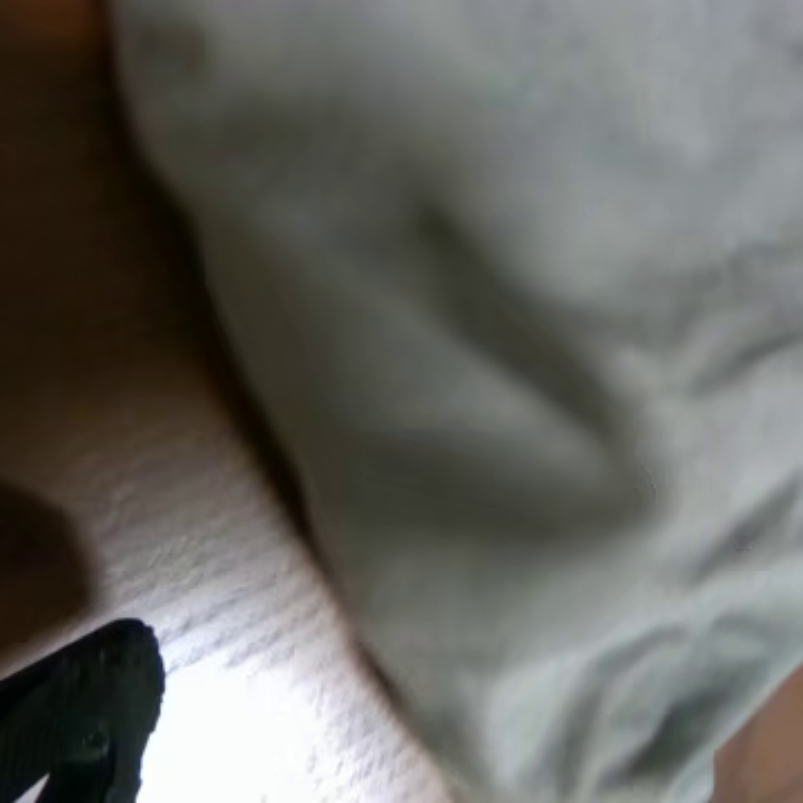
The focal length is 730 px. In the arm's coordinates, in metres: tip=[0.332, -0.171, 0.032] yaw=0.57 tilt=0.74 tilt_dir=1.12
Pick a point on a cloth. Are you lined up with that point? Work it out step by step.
Cloth: at (641, 246)
Where the gripper would land, going straight down: (422, 620)
Offset right in the picture ≈ 0.039 m
Offset up in the picture ≈ 0.058 m
Picture right, in the arm's axes = (cos(yaw), sin(yaw)) = (cos(0.57), sin(0.57)) = (0.842, 0.540)
Picture up, in the arm's axes = (-sin(yaw), cos(yaw)) = (-0.540, 0.842)
Move = offset right * picture right + offset up * picture up = 0.039 * (0.842, 0.540) + 0.058 * (-0.540, 0.842) = (0.002, 0.070) m
Goal = tip + move = (0.332, -0.171) + (0.002, 0.070) = (0.334, -0.101) m
Distance to move = sqrt(0.002^2 + 0.070^2) = 0.070 m
Lined up (within 0.02 m)? 0.070 >= 0.02, so no
